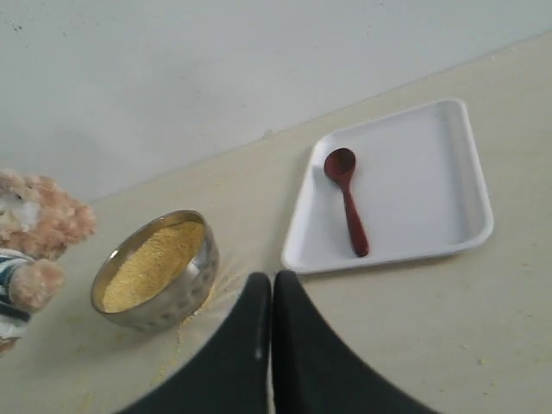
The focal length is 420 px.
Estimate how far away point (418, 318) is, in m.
0.318
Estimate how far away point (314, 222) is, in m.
0.467
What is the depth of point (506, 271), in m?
0.315
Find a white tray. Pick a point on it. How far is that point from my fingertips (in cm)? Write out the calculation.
Where the fingertips would meet: at (271, 301), depth: about 12.0 cm
White tray: at (418, 187), depth: about 43.4 cm
Ahead = object depth - fingertip depth = 43.4 - 12.0 = 31.4 cm
Right of the fingertips: about 14.8 cm
Down from the fingertips: about -3.3 cm
Total distance = sqrt(ahead^2 + right^2 + down^2) = sqrt(31.4^2 + 14.8^2 + (-3.3)^2) = 34.9 cm
